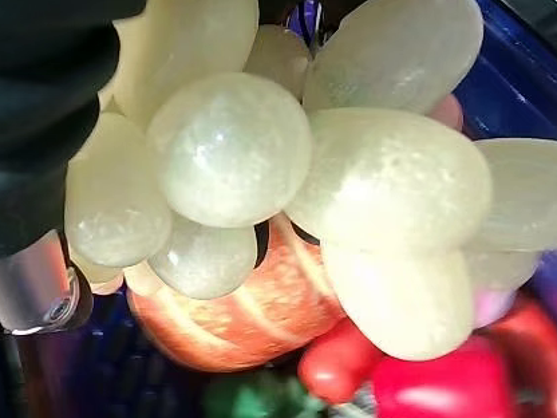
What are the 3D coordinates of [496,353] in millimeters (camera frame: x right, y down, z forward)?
(132, 90, 283)

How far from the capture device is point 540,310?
28.7 cm

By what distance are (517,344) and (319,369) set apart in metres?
0.12

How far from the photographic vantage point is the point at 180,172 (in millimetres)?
73

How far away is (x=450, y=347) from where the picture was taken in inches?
3.80

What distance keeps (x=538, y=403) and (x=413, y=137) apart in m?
0.27

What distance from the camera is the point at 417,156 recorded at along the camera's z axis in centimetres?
8.0

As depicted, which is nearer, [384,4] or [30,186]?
[30,186]

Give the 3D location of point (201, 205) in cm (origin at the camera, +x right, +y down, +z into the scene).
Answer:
(-1.4, -0.1, 7.5)

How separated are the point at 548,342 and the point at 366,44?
0.864ft

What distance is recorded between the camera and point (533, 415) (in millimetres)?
279

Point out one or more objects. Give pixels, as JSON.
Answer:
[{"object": "pumpkin", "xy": [232, 307]}]

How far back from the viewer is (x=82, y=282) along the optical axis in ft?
0.29

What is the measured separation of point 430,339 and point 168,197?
0.202 ft

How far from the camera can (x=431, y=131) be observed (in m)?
0.08

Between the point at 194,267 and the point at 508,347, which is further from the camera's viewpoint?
the point at 508,347

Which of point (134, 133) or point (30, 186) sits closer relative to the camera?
point (30, 186)

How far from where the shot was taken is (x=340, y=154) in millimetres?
82
